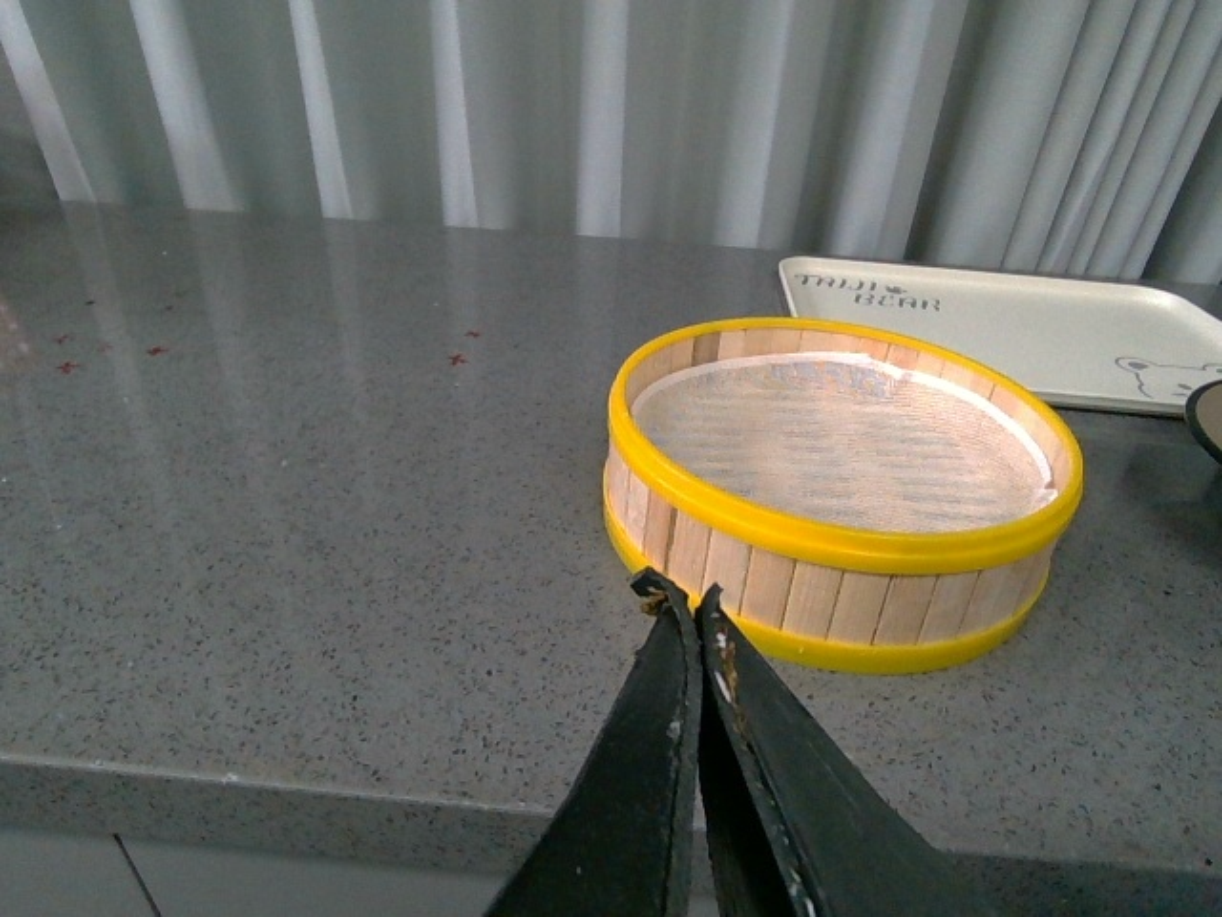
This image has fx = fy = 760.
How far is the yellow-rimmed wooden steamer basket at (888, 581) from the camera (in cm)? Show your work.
Actual size ≈ 18.2 cm
Edges: (610, 450), (1056, 539)
Apparent size = √((1056 - 610)² + (539 - 450)²) = 455 px
Depth = focal length · actual size / apparent size = 760 · 18.2 / 455 = 30.4 cm
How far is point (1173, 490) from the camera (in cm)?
43.9
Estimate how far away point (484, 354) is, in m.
0.551
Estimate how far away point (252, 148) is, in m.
0.806
